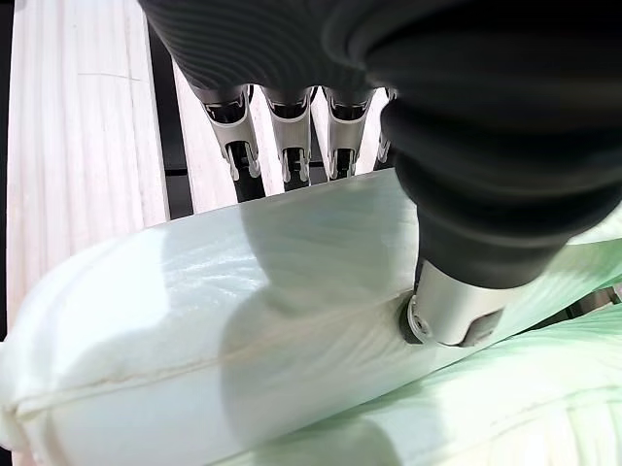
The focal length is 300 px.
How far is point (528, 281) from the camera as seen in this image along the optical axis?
66 mm

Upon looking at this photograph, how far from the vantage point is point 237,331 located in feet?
0.352

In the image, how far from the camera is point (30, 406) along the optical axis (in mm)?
88

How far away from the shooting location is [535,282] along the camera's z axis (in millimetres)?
129

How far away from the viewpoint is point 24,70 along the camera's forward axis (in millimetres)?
156

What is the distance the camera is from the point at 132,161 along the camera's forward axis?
15.7 cm

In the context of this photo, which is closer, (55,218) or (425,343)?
(425,343)

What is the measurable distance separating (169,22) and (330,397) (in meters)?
0.113

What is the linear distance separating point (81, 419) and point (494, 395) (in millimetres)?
159

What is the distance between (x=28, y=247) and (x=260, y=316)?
0.119m

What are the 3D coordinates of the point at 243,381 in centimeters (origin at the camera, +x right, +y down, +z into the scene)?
(-2.5, 4.3, 10.1)

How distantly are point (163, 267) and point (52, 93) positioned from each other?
0.126 metres

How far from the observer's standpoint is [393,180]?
0.132 metres

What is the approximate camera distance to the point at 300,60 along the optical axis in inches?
2.83

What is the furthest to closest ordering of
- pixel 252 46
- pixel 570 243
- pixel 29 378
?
pixel 570 243 > pixel 29 378 > pixel 252 46

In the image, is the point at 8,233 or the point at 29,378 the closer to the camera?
the point at 29,378

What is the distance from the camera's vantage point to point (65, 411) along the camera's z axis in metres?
0.089

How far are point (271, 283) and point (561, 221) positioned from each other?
0.289ft

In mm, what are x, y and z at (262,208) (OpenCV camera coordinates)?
(-23, -19, 128)

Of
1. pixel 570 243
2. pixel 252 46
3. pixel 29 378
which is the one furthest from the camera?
pixel 570 243

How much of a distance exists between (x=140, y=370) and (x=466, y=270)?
103 mm

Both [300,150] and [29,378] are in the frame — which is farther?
[300,150]

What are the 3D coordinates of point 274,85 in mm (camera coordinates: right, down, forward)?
(-12, -45, 83)
